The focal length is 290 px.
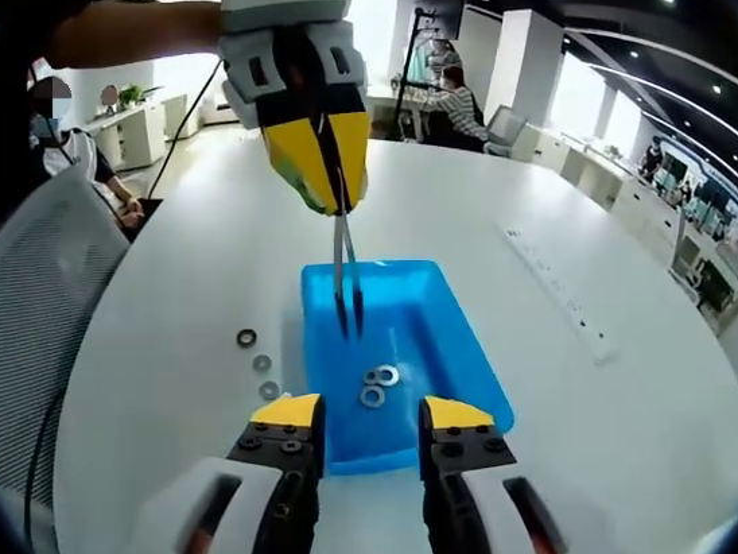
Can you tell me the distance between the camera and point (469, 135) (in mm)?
1971

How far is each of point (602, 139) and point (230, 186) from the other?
5925 mm

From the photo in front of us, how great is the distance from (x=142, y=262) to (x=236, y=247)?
0.137m

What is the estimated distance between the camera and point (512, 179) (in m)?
0.665

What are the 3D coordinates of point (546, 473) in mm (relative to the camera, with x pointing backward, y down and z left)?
(-157, 162, -142)

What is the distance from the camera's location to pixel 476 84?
334.7cm

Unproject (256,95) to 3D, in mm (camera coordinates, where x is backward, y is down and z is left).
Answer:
(-109, -87, 55)

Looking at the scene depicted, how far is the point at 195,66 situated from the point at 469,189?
459.5cm

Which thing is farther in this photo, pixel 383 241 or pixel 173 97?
pixel 173 97

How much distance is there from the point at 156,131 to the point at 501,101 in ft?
15.165

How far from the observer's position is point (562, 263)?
1.270 feet

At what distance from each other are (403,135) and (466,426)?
8.284 ft

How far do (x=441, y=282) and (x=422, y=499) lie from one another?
17.7 cm

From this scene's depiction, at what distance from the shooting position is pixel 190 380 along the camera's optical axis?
19.1 centimetres

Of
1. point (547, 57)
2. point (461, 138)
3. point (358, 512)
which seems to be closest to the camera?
point (358, 512)

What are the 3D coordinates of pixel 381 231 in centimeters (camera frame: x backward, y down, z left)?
(-38.6, -6.3, -1.7)

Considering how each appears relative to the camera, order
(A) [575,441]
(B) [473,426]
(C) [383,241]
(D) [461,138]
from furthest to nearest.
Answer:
(D) [461,138], (C) [383,241], (A) [575,441], (B) [473,426]

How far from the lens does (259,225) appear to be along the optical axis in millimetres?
365

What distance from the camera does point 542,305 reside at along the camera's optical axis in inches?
12.20

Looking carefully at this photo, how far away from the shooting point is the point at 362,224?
394 millimetres

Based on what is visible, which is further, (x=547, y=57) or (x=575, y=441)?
(x=547, y=57)

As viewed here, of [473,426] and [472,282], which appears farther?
[472,282]

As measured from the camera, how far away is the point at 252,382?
0.203 metres
